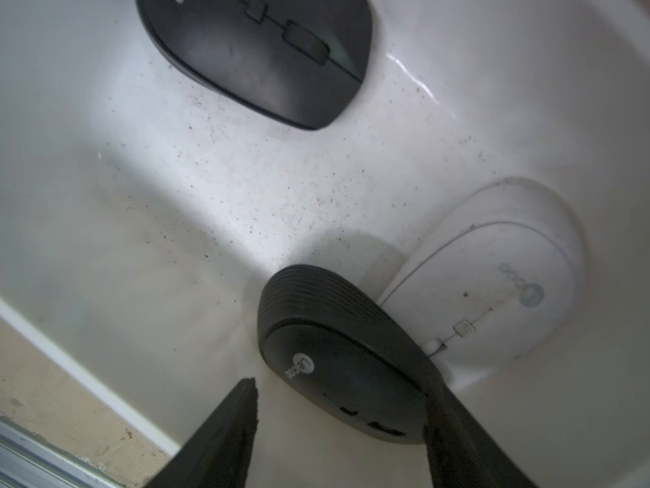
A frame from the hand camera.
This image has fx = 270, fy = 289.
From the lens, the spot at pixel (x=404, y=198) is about thirteen centimetres away.
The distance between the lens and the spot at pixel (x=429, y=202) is thirteen centimetres.
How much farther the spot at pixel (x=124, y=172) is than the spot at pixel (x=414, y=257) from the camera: three centimetres.
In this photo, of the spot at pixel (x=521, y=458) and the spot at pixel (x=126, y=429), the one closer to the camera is the spot at pixel (x=521, y=458).
